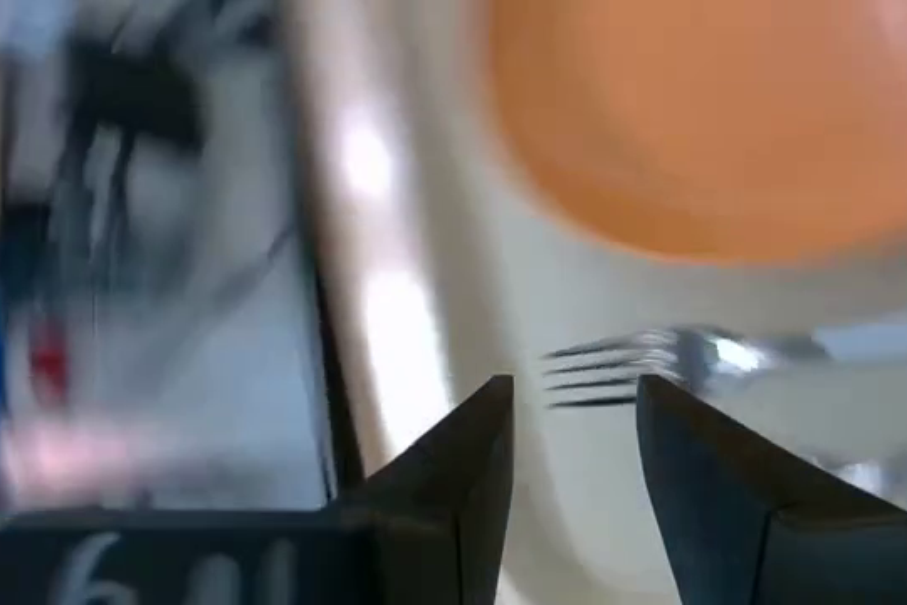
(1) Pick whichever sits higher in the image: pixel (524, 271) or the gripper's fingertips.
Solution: Pixel (524, 271)
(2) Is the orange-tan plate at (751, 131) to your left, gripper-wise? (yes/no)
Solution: No
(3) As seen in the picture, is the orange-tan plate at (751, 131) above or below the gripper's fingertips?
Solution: Above
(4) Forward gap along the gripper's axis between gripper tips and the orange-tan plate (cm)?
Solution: Approx. 8.4 centimetres
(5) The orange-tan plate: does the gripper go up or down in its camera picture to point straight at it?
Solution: Up
